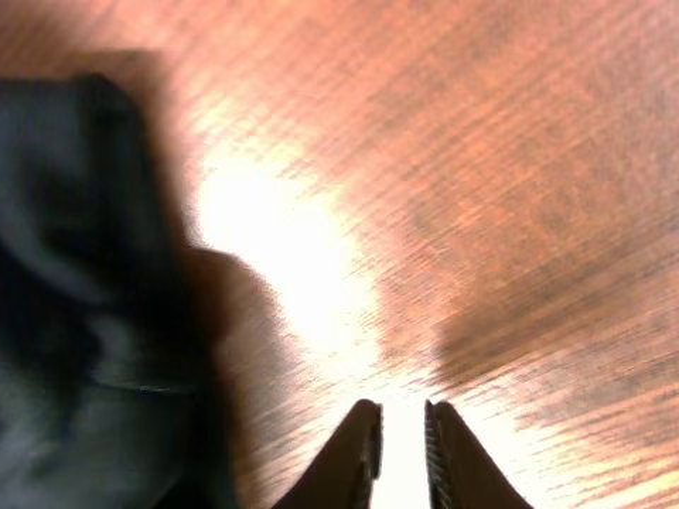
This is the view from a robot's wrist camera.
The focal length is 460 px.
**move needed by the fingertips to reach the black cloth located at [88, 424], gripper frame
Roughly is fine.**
Left 0.08 m, down 0.01 m and forward 0.01 m.

